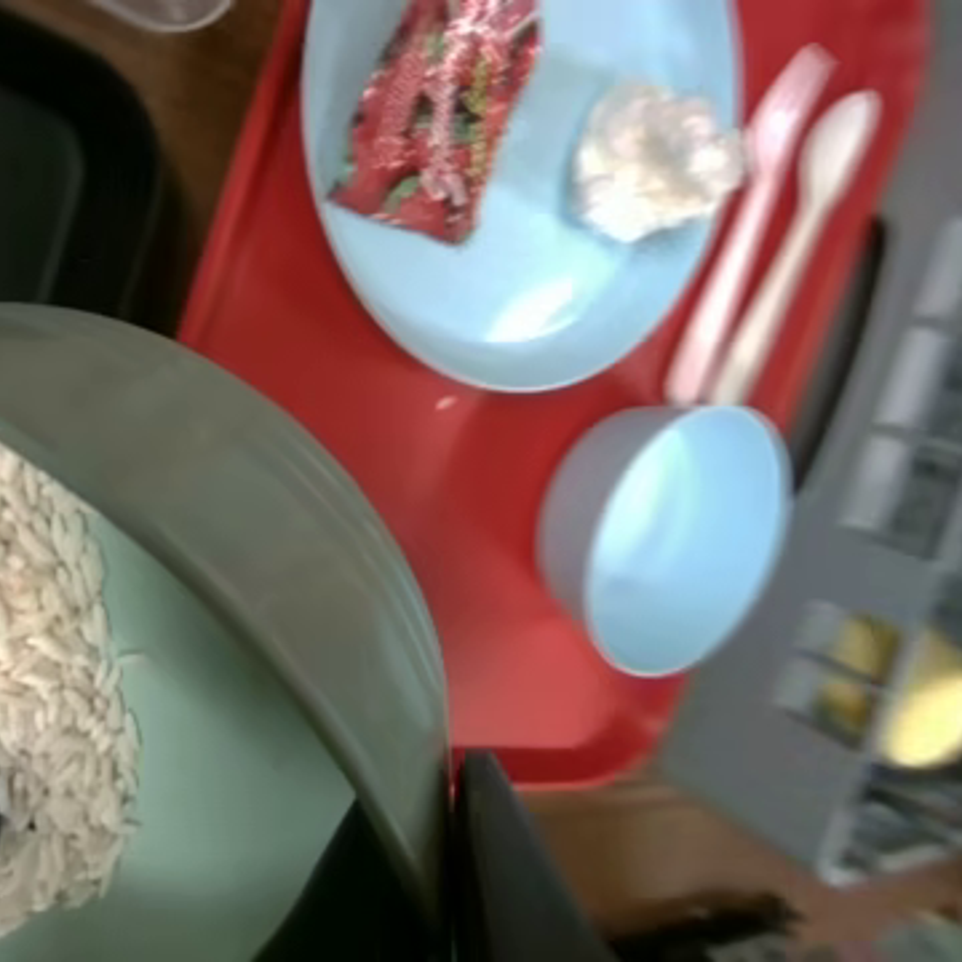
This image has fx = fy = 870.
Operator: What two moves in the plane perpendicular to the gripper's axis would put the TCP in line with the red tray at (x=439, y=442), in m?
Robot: The alignment correction needed for the red tray at (x=439, y=442) in the gripper's own frame is 0.003 m to the left and 0.057 m down.
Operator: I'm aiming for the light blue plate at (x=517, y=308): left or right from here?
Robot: Pretty sure it's right.
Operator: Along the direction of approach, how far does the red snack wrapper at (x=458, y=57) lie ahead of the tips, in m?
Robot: The red snack wrapper at (x=458, y=57) is 0.228 m ahead.
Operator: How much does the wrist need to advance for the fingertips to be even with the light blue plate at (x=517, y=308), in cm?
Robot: 24.7 cm along the approach axis.
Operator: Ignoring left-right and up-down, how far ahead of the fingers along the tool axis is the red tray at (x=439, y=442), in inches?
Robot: About 9.0 in, forward only.
